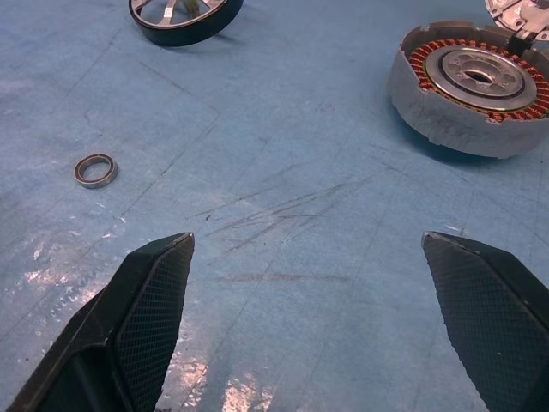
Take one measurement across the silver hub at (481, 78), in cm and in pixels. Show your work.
Physical size ≈ 6.3 cm
Edge pixels: (426, 60), (535, 96)
Size in the image = sqrt((535 - 426)^2 + (96 - 60)^2) = 115 px
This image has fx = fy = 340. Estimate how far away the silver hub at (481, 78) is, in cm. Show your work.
Depth = focal length * physical size / size in the image = 340 * 6.3 / 115 = 18.6 cm
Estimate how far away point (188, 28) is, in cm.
23.9
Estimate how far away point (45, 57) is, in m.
0.239
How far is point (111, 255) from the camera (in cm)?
15.5
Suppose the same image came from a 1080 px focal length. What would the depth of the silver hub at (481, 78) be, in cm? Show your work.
Depth = focal length * physical size / size in the image = 1080 * 6.3 / 115 = 59.2 cm
